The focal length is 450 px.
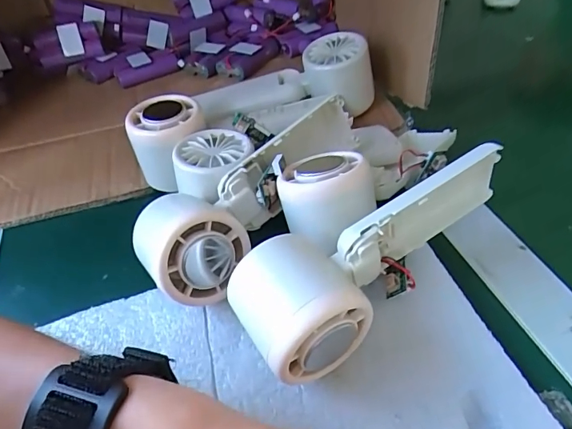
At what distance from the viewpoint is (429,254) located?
0.260 m

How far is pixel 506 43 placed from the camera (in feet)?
2.386

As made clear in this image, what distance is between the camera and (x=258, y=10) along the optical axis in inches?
19.77

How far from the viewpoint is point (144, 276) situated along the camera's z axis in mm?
284

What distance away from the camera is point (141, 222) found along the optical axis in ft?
0.897

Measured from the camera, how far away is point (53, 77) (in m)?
0.510

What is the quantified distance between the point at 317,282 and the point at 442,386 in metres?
0.079

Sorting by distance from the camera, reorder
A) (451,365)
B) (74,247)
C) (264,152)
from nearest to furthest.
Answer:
1. (451,365)
2. (264,152)
3. (74,247)

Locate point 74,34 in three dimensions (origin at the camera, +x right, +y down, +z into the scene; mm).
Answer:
(-220, -188, 467)

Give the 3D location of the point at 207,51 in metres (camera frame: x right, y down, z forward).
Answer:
(-0.086, -0.178, 0.491)

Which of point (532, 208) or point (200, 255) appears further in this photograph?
point (532, 208)

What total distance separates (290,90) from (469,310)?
23.3cm

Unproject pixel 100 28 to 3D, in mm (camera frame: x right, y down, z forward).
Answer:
(-203, -203, 490)

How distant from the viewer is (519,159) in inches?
44.61

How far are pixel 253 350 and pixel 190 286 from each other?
4.8 centimetres

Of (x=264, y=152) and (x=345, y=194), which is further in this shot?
(x=264, y=152)

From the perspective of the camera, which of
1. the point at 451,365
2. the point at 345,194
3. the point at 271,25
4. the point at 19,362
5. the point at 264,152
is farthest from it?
the point at 271,25

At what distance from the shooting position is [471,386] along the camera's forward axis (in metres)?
0.220

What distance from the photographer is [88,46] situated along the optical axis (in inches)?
18.80

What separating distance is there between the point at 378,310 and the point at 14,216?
0.923 feet

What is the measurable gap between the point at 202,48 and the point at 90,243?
0.850 ft

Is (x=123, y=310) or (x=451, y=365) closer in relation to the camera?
(x=451, y=365)

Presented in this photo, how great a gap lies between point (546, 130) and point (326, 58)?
0.929 metres
